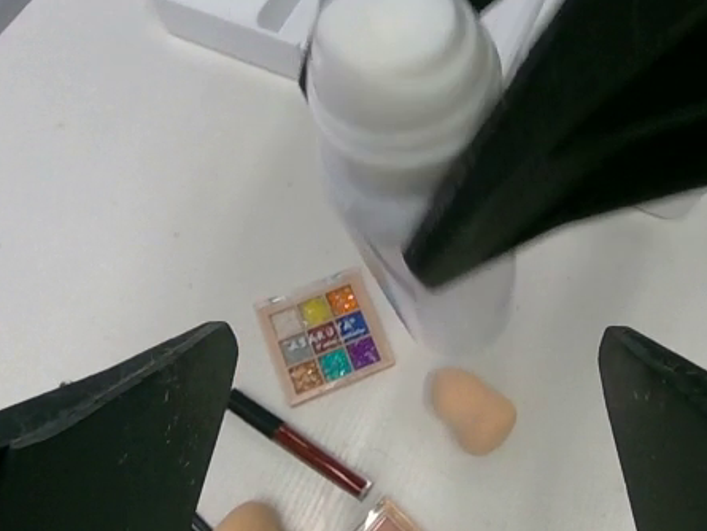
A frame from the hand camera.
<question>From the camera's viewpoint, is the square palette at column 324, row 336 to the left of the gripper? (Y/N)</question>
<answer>Y</answer>
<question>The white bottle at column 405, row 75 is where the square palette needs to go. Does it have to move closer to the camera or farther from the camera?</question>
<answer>closer</answer>
